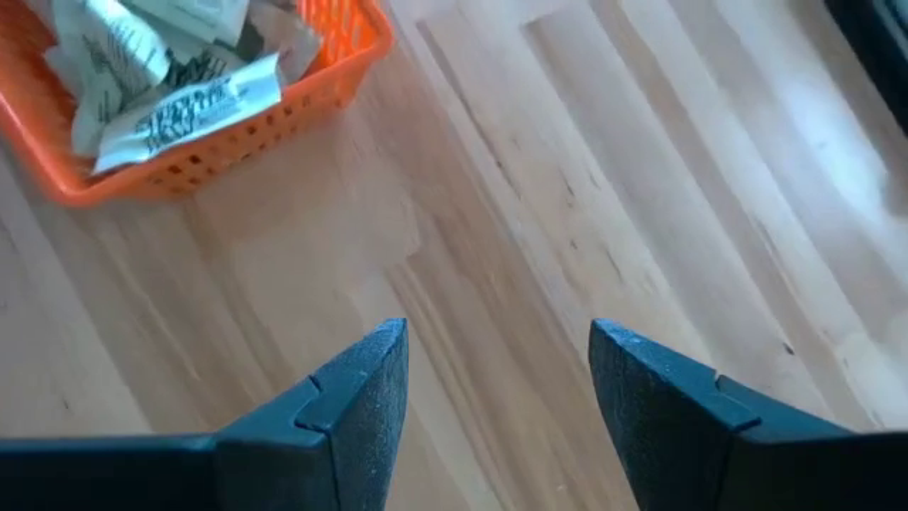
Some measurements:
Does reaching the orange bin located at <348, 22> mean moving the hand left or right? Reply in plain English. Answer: Horizontally, the orange bin located at <348, 22> is offset from the gripper to the left.
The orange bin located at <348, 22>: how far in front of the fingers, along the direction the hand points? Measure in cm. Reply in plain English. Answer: To be level with the orange bin located at <348, 22>, the gripper must still advance 9.0 centimetres.
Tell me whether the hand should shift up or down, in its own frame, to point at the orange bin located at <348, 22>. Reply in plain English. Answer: For pointing at the orange bin located at <348, 22>, the required vertical shift in the end effector's frame is up.
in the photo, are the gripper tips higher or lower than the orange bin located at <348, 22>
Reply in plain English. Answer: In the photo, the gripper tips appear lower than the orange bin located at <348, 22>.
